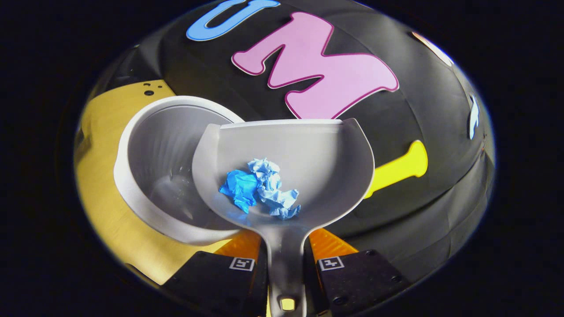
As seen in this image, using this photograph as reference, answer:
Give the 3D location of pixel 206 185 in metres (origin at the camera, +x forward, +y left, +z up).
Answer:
(0.141, 0.086, -0.030)

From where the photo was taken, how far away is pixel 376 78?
0.228 metres

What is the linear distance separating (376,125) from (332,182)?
27.8cm

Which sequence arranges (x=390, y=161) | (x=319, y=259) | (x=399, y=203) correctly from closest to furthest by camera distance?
(x=319, y=259), (x=390, y=161), (x=399, y=203)

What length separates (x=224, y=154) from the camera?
177mm

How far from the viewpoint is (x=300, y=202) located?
15.4cm

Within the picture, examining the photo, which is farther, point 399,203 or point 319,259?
point 399,203

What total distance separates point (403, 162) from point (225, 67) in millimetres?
662

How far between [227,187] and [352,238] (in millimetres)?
827

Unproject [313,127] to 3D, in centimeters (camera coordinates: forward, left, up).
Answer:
(17.8, -4.0, 5.1)

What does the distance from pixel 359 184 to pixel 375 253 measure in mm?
88

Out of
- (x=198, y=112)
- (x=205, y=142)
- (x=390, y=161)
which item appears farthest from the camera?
(x=390, y=161)

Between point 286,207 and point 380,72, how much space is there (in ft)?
1.289

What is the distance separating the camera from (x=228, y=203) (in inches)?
5.66

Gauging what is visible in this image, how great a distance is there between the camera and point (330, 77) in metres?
0.265

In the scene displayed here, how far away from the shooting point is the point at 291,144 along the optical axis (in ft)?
0.575

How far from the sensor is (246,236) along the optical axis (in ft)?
0.335

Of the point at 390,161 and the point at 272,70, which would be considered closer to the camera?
the point at 272,70

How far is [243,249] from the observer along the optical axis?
8.2 centimetres

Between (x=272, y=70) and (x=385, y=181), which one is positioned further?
(x=385, y=181)

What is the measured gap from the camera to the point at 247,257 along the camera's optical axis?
0.073 m

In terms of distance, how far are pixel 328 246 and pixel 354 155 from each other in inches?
4.84

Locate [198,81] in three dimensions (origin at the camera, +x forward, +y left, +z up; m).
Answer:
(0.348, 0.295, 0.318)
